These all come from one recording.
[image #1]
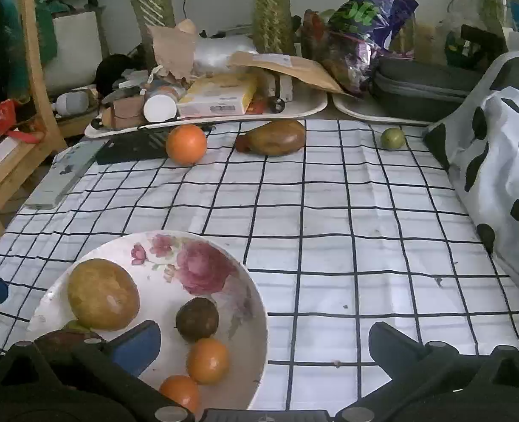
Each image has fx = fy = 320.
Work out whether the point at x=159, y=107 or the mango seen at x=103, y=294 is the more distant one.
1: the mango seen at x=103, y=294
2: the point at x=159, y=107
2
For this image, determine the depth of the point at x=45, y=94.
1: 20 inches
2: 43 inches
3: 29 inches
3
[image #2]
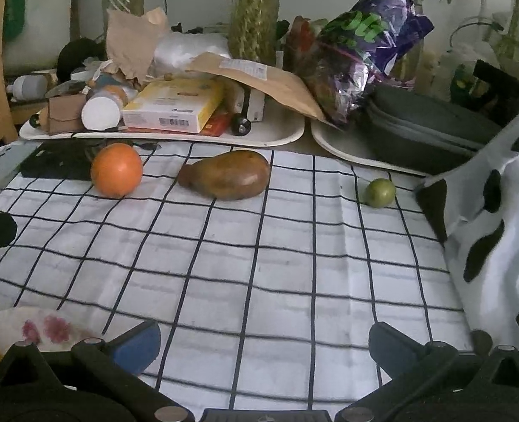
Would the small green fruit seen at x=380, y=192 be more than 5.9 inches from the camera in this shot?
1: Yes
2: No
1
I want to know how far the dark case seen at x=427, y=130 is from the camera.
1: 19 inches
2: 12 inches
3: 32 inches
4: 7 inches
2
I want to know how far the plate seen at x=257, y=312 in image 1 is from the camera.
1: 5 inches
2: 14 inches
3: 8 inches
3
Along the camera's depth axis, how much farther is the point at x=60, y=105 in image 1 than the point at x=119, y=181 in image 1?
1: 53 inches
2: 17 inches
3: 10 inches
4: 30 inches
2
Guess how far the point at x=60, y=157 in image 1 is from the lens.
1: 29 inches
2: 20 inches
2
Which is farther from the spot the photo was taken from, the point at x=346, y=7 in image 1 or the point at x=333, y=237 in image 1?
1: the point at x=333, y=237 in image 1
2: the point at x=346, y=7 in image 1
2
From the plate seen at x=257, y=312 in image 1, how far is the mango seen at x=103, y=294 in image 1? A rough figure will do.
4 inches
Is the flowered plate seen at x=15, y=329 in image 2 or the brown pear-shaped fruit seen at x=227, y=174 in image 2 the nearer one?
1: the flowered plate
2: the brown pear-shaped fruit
1
